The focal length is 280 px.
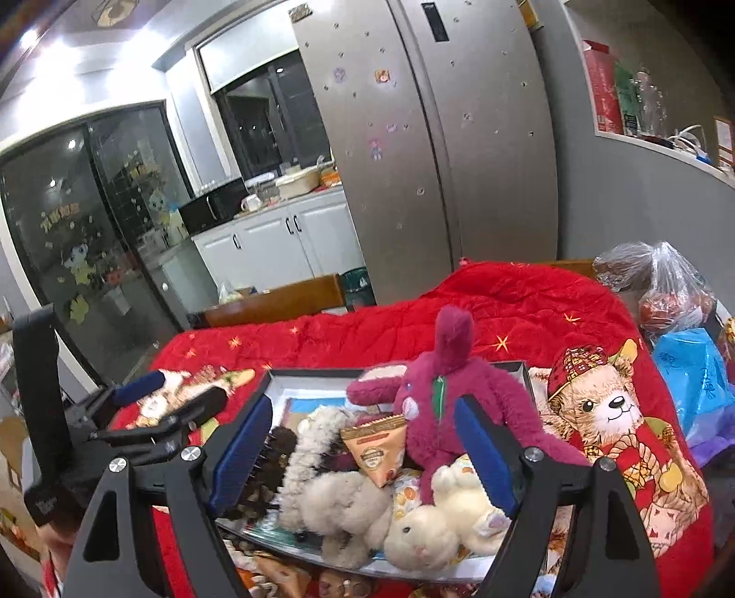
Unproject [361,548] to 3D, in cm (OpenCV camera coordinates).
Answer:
(0.0, 18.2, 16.8)

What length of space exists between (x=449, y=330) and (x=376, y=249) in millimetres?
1087

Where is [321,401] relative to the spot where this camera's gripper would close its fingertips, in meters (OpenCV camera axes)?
(-0.050, 0.066, 0.201)

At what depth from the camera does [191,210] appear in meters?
1.672

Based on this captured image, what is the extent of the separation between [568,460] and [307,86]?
2209mm

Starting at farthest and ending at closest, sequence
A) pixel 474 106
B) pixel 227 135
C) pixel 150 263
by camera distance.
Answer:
pixel 227 135 → pixel 150 263 → pixel 474 106

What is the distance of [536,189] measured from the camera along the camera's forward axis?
2.914ft

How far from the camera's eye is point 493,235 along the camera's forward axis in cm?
105.7

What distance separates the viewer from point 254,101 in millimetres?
1561

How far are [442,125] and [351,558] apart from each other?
3.798ft

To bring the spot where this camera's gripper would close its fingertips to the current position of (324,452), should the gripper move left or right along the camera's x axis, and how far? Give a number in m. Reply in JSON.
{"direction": "left", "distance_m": 0.032}

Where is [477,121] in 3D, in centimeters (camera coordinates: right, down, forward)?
(42.3, -71.9, 78.9)

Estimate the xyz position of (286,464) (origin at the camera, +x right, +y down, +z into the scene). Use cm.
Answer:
(-7.4, 14.5, 24.5)

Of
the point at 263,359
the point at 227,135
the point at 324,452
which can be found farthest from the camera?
the point at 227,135

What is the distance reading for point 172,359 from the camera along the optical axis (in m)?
0.510

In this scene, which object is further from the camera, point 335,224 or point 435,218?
point 335,224

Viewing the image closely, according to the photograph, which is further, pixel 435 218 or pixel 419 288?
pixel 419 288

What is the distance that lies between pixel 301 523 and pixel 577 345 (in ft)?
1.152

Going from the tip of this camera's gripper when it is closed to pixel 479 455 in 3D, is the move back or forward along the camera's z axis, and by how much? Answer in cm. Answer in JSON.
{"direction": "back", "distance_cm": 4.5}

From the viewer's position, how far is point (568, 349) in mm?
266

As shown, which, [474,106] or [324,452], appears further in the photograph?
[474,106]

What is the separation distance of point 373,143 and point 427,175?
0.241 meters

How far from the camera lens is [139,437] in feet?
0.333

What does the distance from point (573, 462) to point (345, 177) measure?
1142 millimetres

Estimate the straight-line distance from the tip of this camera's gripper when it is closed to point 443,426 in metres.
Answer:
0.085

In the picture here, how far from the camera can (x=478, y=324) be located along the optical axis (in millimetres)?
369

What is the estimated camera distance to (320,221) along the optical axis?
1.598 m
